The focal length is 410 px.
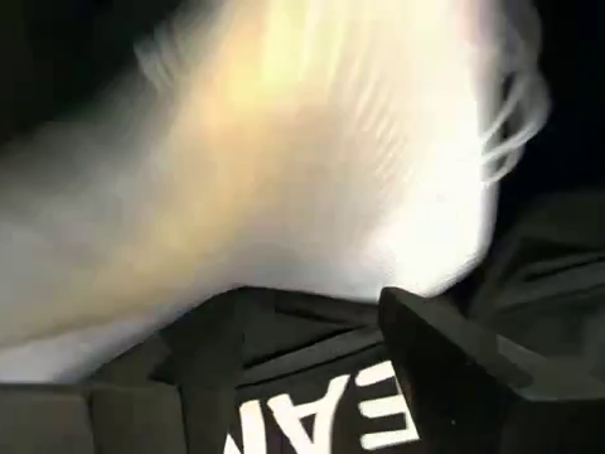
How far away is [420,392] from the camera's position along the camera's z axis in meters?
0.086

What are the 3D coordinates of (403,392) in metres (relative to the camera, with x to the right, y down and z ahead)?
(0.023, 0.038, 0.094)

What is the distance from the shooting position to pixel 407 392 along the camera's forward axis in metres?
0.092

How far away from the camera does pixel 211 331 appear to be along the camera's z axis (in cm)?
7.4

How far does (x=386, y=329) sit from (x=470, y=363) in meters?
0.038

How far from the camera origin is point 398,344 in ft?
0.316

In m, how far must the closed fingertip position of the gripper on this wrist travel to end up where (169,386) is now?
0.059

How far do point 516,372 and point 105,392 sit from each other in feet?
0.190

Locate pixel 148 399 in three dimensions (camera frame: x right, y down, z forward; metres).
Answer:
(-0.018, 0.020, 0.045)

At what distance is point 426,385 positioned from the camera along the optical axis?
8.4 cm

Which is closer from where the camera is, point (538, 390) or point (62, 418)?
point (62, 418)

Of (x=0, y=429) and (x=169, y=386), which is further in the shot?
(x=169, y=386)

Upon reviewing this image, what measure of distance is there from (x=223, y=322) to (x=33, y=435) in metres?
0.046

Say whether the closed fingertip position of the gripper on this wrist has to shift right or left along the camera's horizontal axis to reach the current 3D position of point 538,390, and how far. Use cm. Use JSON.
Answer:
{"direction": "right", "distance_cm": 2.9}

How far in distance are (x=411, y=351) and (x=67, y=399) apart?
72 millimetres

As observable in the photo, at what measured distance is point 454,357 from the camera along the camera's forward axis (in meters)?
0.073

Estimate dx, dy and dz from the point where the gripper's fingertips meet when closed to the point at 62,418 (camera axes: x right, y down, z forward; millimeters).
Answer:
(-24, -3, -77)

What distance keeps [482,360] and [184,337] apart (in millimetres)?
50

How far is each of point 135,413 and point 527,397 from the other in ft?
0.165

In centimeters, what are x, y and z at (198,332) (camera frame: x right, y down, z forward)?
(-1.9, 1.9, 7.3)

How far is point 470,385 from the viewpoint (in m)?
0.069

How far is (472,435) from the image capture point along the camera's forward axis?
0.069 m

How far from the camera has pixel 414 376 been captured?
0.290ft
